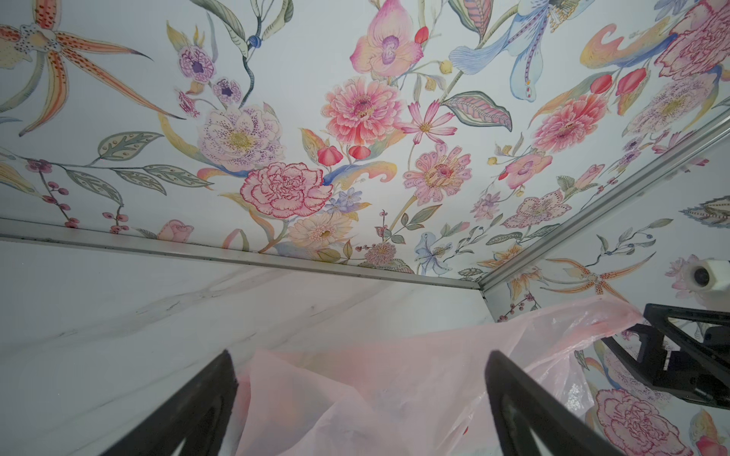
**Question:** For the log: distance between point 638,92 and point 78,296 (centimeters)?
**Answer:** 96.1 cm.

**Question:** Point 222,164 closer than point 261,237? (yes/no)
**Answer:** Yes.

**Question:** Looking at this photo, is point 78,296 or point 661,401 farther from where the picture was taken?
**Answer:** Point 661,401.

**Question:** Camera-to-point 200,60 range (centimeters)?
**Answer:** 30.4 cm.

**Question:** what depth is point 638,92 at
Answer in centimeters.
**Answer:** 46.1 cm.

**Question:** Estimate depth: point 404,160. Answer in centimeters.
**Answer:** 48.3 cm.

